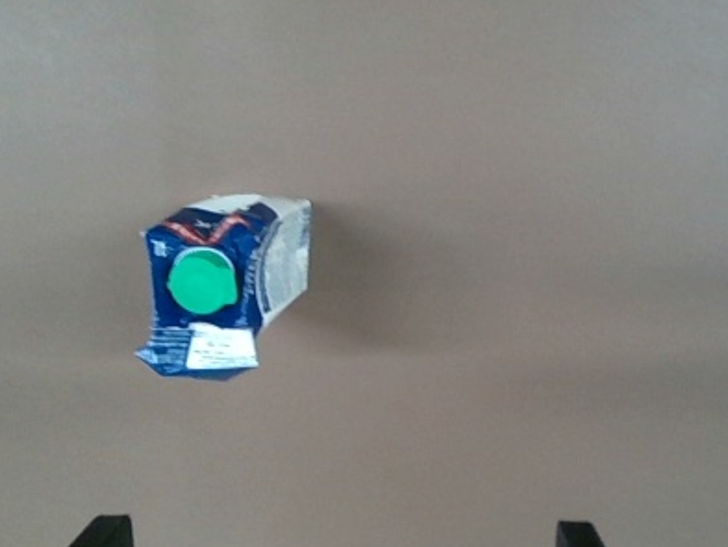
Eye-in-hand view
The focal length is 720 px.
Distance (the surface at <299, 130>, the surface at <439, 505>) - 0.32 m.
depth to the surface at <654, 327> - 0.55 m.
the surface at <725, 455> depth value - 0.57 m.
camera-to-surface at <325, 128> distance - 0.54 m.
the surface at <584, 251> distance from viewpoint - 0.54 m.
the surface at <547, 353> z distance from camera - 0.56 m.
the surface at <439, 505> camera distance - 0.59 m.
